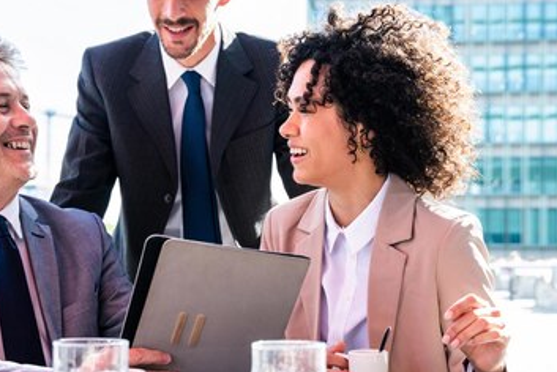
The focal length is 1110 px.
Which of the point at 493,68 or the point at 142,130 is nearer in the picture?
the point at 142,130

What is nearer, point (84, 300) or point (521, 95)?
point (84, 300)

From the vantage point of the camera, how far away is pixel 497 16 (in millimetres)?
45351

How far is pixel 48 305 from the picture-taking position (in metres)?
2.20

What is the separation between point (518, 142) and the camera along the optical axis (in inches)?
1762

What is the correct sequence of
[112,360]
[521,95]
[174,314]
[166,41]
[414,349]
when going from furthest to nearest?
1. [521,95]
2. [166,41]
3. [414,349]
4. [174,314]
5. [112,360]

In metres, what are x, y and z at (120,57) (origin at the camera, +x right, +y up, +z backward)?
(-0.47, 0.38, -3.27)

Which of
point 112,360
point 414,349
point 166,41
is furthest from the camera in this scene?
point 166,41

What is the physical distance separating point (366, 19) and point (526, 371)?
716 cm

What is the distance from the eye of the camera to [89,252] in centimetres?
234

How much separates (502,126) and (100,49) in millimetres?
42310

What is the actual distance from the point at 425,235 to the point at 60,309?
755 mm

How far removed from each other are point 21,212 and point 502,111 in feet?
143

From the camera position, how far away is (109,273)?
240cm

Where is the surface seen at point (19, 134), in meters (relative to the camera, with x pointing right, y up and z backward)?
(-0.54, 0.11, -2.29)

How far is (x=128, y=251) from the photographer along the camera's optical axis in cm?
330

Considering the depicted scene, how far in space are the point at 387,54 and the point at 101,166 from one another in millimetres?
1142

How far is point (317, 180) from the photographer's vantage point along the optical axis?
2.36 metres

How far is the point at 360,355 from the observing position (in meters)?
1.87

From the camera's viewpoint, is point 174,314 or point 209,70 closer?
point 174,314

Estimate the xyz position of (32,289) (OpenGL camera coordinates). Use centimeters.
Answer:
(-50, -21, -222)

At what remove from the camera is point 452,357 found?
87.4 inches

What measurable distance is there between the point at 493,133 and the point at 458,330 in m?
43.6
